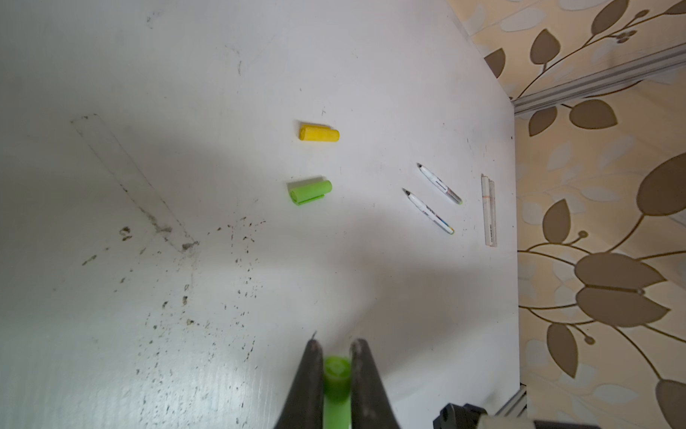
what is distance of pixel x=589, y=136 to the camera
(in inches)

25.8 in

What's the distance to pixel x=579, y=241 from the camera position in inches?

25.1 in

What is the depth value of pixel x=517, y=166 in inches?

30.0 in

